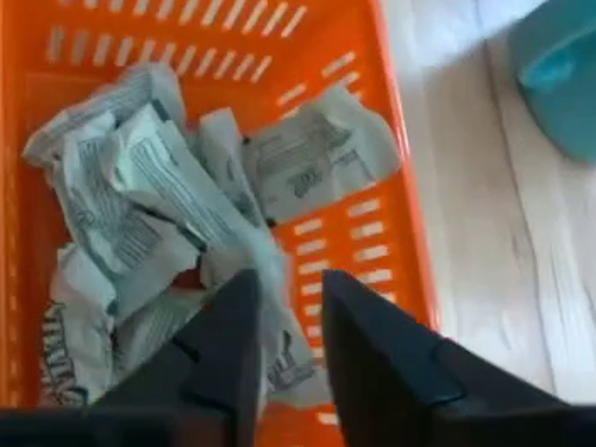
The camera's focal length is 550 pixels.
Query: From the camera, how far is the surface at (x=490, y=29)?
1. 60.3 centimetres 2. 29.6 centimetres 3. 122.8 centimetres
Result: 2.
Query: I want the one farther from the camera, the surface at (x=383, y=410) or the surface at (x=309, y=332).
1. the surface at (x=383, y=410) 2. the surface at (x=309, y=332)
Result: 2.
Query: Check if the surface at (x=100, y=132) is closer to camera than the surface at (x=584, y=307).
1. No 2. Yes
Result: 2.
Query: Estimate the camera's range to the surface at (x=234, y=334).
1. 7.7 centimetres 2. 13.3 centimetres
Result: 1.
